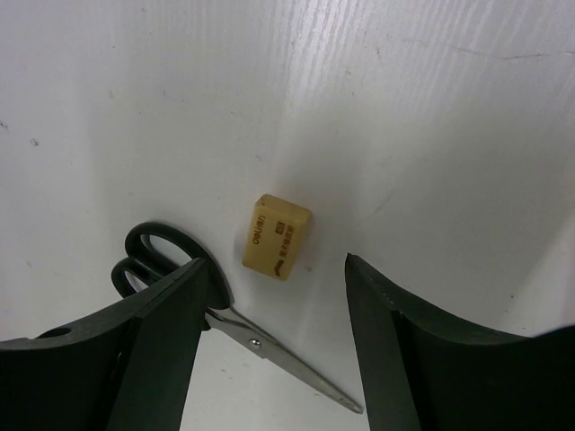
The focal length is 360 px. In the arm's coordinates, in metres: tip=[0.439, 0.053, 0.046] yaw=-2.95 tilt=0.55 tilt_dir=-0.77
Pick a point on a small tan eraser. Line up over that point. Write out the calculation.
Small tan eraser: at (280, 222)
Spot straight below the gripper: (279, 259)
Offset right in the image ≈ 0.001 m
Offset up in the image ≈ 0.017 m
Image right, in the arm's axes = (cos(yaw), sin(yaw)) = (cos(-2.95), sin(-2.95)) = (-0.982, -0.190)
Image up, in the arm's axes = (-sin(yaw), cos(yaw)) = (0.190, -0.982)
Move = offset right × image right + offset up × image up = 0.001 × (-0.982, -0.190) + 0.017 × (0.190, -0.982) = (0.002, -0.017) m
Goal = tip + move = (0.439, 0.053) + (0.002, -0.017) = (0.441, 0.036) m
Length of the move = √(0.002² + (-0.017)²) = 0.017 m
Lined up before the move (within 0.02 m)? 0.017 < 0.02, so yes
